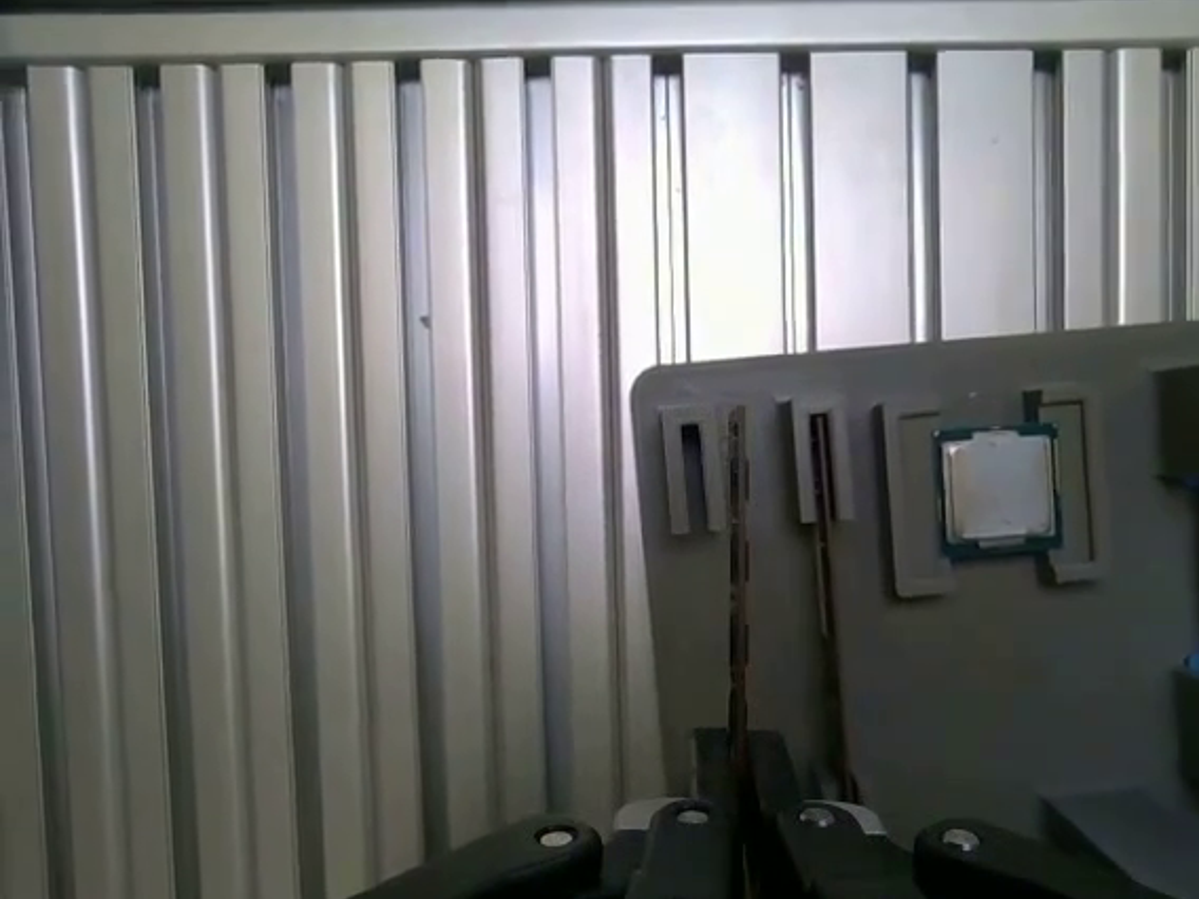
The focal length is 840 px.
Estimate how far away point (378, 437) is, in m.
0.256
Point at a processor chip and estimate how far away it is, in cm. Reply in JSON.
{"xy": [997, 469], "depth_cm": 24.2}
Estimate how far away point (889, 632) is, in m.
0.255
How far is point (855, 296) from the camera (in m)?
0.256
